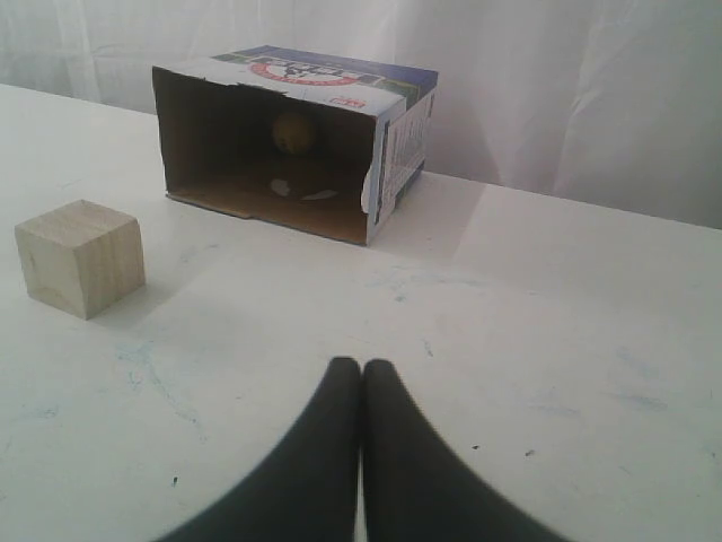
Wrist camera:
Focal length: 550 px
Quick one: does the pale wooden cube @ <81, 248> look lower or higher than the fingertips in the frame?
Higher.

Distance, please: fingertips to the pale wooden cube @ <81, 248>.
Approximately 0.347 m.

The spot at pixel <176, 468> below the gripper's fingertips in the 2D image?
Yes.

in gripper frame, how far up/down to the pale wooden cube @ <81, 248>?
Down 0.069 m.

